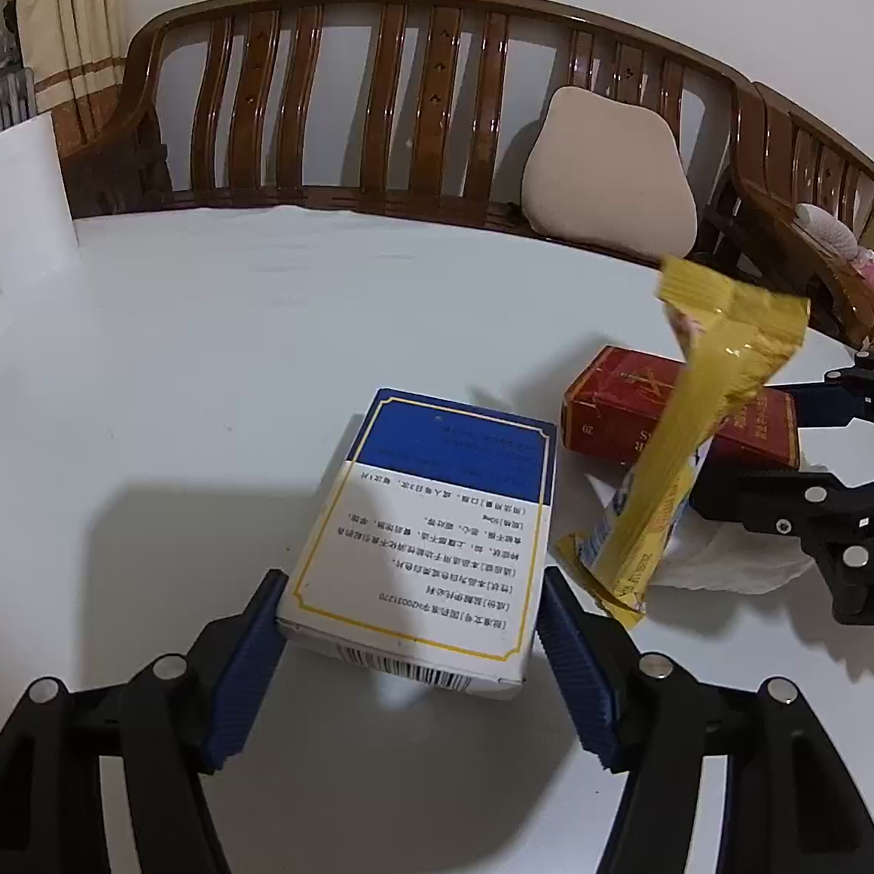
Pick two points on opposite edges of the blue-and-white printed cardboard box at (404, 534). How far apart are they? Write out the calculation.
Physical size ≈ 5.9 cm
Edges: (318, 515), (543, 566)
Apparent size = sqrt((543 - 318)^2 + (566 - 515)^2) = 231 px
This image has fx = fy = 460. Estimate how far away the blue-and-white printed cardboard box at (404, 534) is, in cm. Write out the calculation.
Depth = focal length * physical size / apparent size = 460 * 5.9 / 231 = 11.7 cm
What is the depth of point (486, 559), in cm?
11.1
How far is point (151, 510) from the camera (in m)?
0.14
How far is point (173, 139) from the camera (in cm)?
93.2
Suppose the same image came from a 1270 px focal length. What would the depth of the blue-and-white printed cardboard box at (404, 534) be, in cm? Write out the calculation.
Depth = focal length * physical size / apparent size = 1270 * 5.9 / 231 = 32.4 cm
